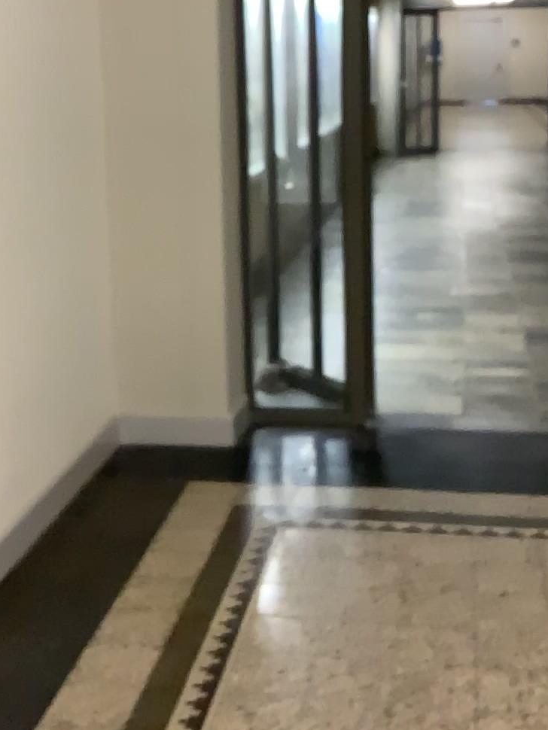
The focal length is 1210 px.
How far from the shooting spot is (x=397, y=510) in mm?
4142

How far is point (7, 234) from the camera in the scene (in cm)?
380

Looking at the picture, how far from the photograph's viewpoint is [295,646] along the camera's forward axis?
10.7ft

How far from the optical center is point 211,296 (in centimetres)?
469

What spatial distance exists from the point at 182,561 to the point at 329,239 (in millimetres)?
1673

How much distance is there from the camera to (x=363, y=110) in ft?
15.7

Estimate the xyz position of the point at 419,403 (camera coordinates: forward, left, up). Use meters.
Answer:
(4.96, -0.59, -0.15)

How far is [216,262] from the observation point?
4653 millimetres

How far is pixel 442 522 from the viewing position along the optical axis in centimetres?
405

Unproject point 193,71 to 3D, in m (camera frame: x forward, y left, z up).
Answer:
(4.48, 0.30, 1.11)

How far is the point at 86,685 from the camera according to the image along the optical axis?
121 inches

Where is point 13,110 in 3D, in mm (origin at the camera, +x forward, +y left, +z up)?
(3799, 835, 811)

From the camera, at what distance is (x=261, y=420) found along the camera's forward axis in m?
4.97
